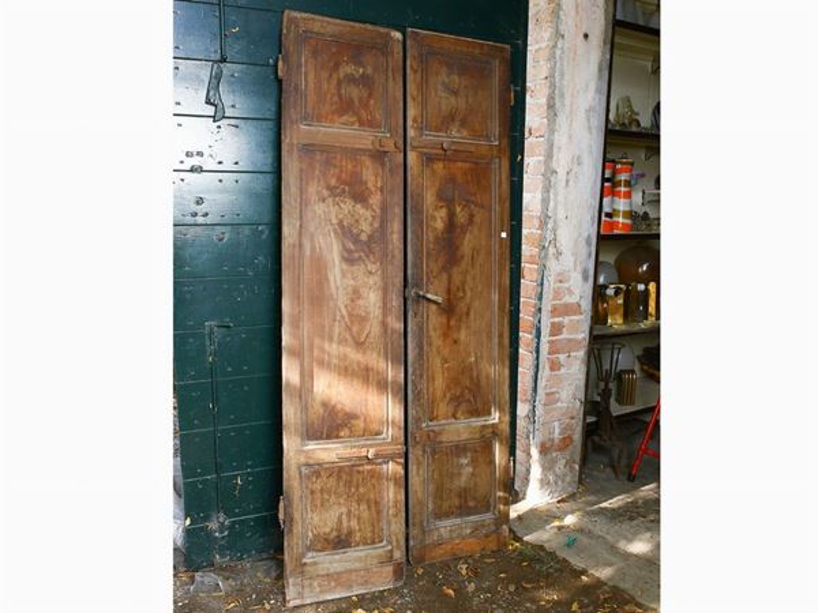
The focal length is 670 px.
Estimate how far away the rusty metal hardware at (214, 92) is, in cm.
242.0
